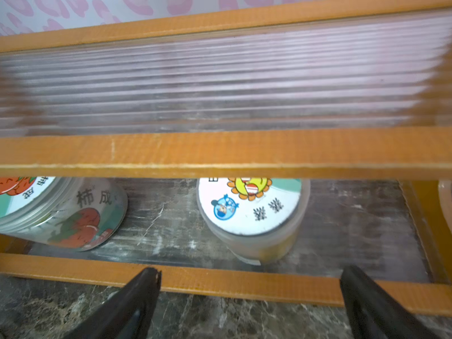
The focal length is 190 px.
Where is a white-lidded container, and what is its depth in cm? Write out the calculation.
Pixel: (252, 210)
Edge pixels: (205, 221), (301, 221)
Size in the image = 301 − 205 = 96 px
Physical size ≈ 6.7 cm
Distance from the camera = focal length × physical size ÷ size in the image = 190 × 6.7 ÷ 96 = 13.3 cm
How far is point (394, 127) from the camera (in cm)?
8.2
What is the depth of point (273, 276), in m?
0.181
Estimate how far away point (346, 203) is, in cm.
22.6
